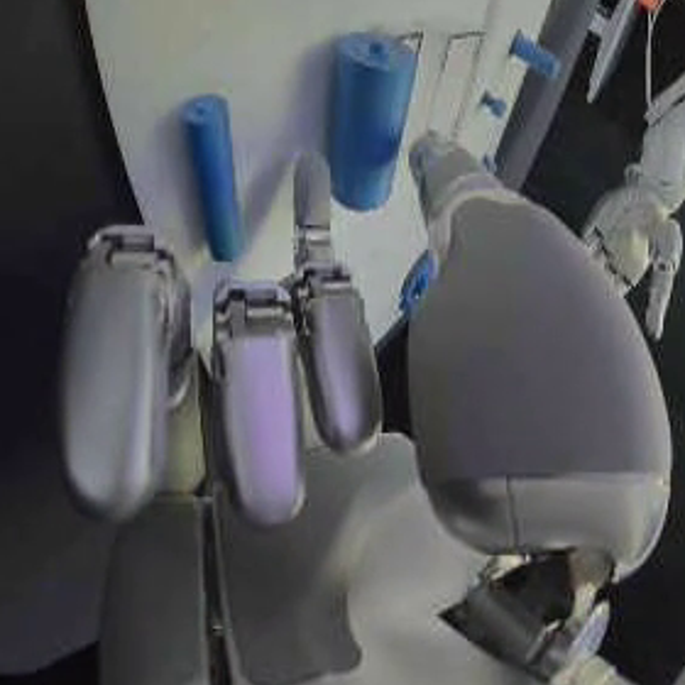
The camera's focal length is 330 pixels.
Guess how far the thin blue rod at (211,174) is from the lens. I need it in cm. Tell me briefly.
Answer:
9.2 centimeters.
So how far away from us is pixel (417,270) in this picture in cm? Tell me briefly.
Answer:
Approximately 35.4 centimeters.
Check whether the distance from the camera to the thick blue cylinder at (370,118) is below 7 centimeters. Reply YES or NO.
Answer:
NO
